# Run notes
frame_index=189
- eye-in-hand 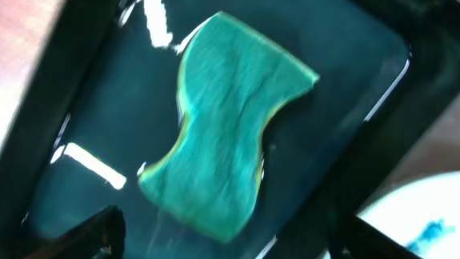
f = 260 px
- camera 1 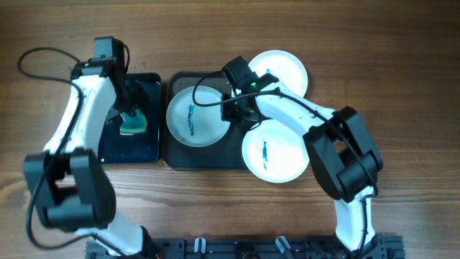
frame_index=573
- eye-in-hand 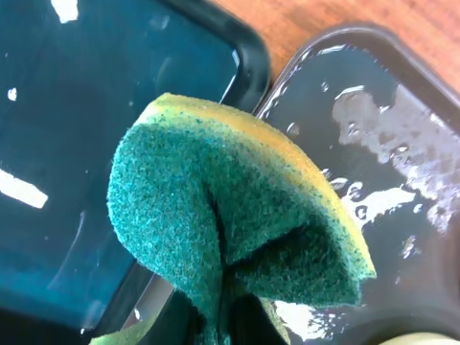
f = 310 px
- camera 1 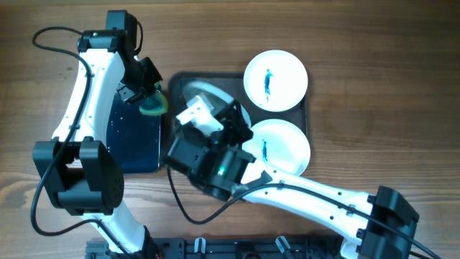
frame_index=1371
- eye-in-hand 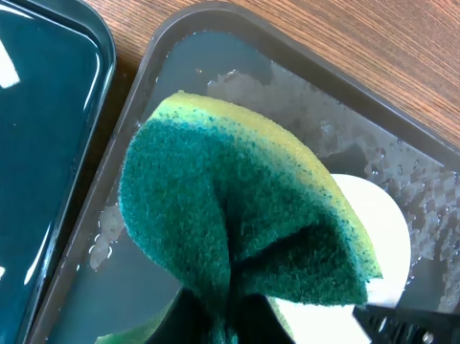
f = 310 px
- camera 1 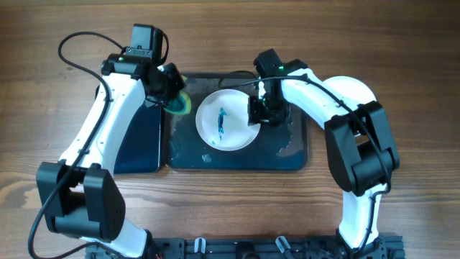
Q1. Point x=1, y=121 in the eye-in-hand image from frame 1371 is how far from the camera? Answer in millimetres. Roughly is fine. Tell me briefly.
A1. Roughly 175 mm.

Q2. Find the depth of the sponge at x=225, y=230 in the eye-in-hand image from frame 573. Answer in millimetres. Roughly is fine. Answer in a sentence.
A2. The depth is 76 mm.

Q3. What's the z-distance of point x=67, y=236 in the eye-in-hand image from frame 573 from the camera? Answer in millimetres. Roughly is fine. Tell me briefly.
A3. Around 218 mm.

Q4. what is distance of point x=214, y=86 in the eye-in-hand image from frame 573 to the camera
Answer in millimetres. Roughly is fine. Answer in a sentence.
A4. I'd estimate 194 mm.

